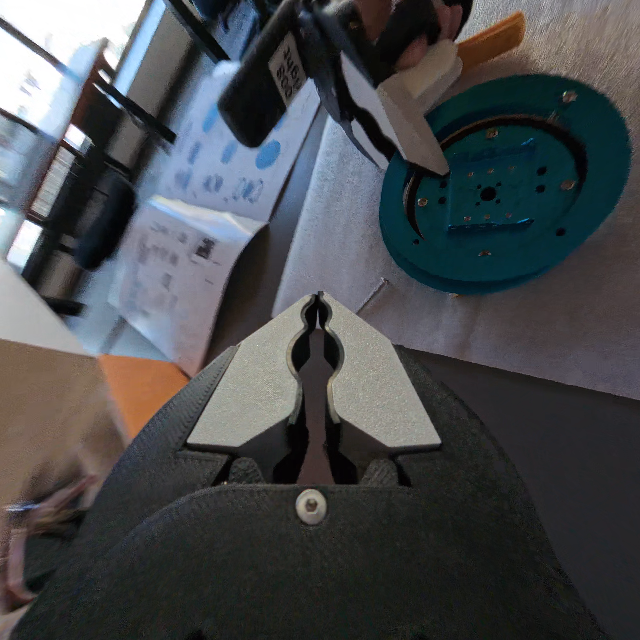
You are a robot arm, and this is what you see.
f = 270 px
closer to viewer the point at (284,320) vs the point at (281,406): The point at (281,406)
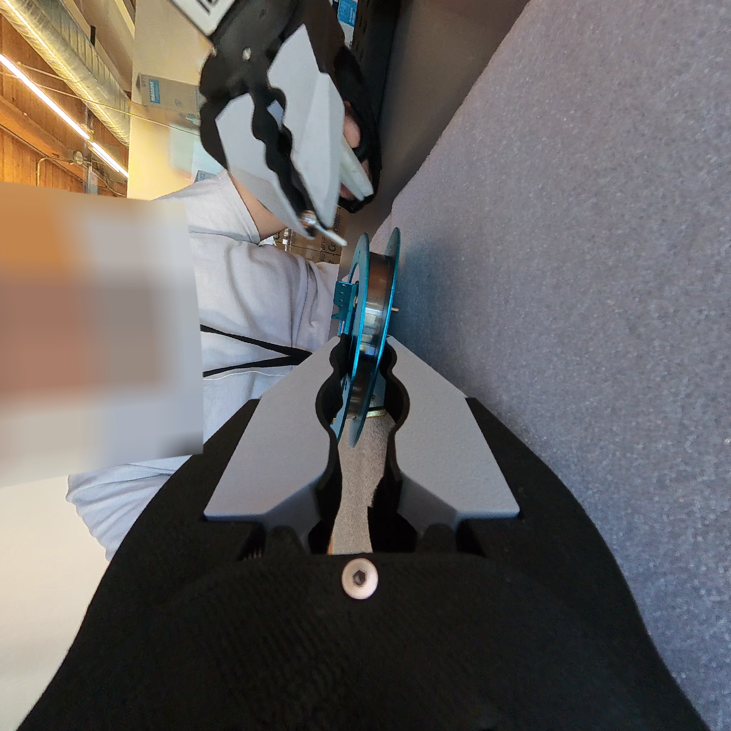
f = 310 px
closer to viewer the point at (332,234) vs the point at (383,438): The point at (332,234)
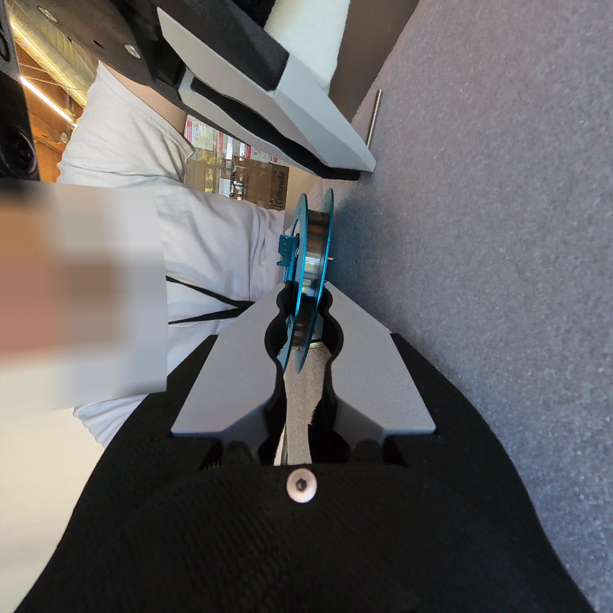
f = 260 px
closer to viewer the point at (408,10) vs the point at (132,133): The point at (408,10)
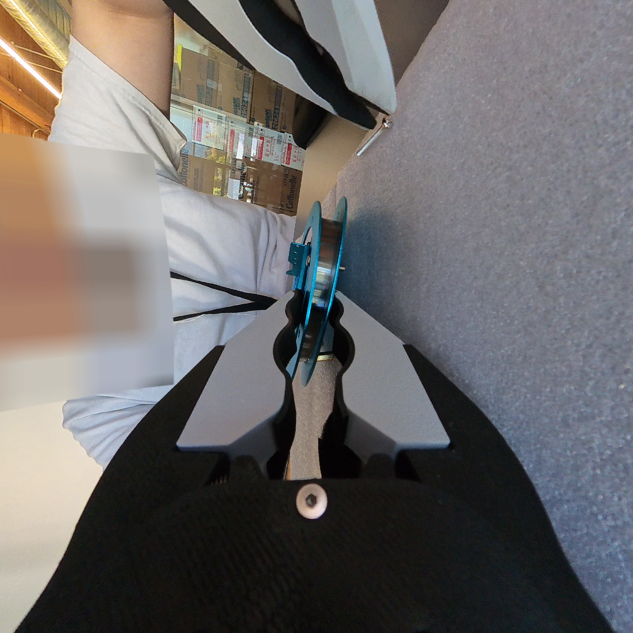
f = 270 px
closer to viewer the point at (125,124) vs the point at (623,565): The point at (623,565)
